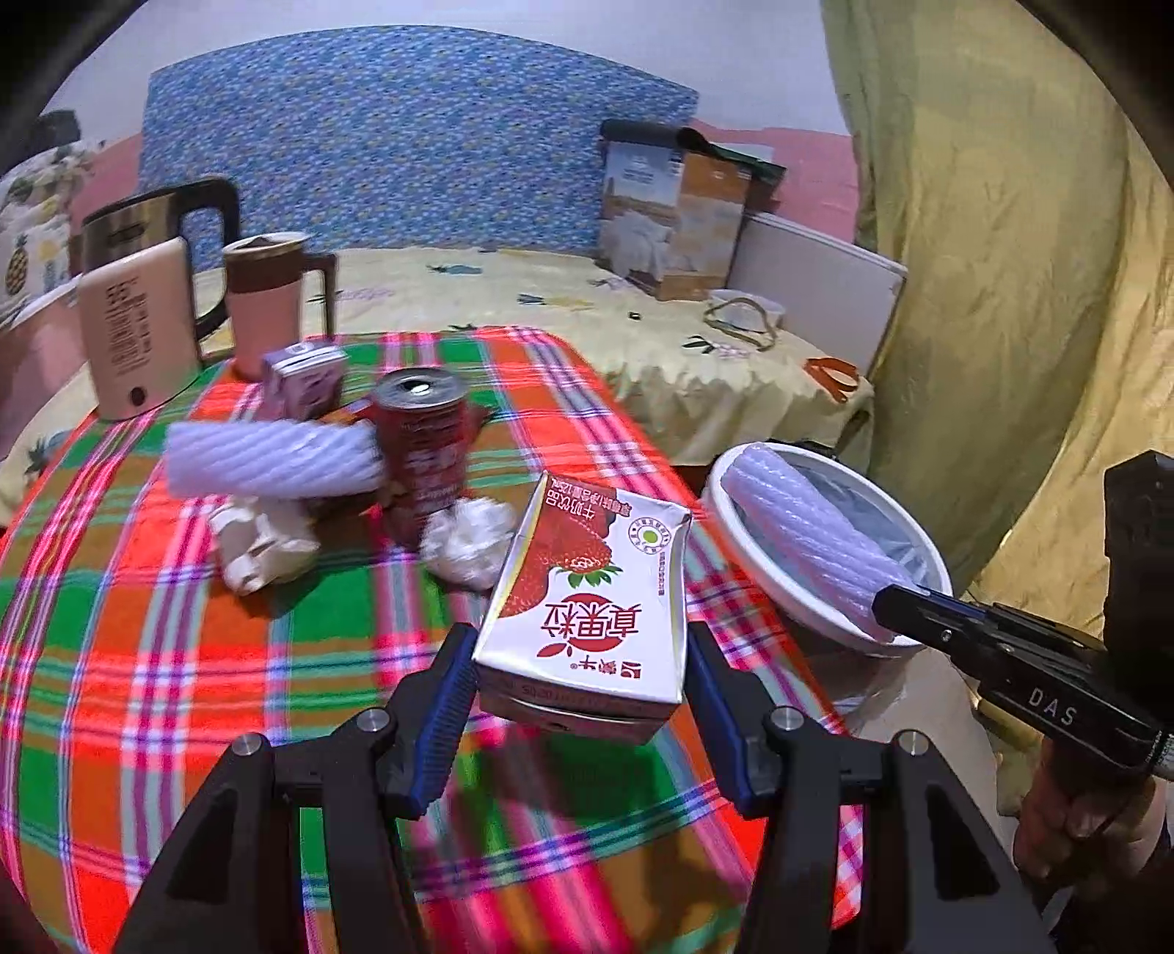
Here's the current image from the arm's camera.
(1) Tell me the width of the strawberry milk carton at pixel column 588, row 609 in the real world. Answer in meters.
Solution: About 0.05m across.
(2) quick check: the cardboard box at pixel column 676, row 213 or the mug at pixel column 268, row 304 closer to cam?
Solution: Pretty sure it's the mug.
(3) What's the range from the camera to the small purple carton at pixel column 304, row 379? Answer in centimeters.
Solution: I'd say 23cm.
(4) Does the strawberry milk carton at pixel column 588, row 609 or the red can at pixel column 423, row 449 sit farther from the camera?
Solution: The red can.
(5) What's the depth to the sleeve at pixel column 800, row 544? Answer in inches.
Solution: The camera is 7in from the sleeve at pixel column 800, row 544.
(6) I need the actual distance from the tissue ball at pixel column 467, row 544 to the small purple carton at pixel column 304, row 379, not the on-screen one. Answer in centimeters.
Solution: roughly 15cm
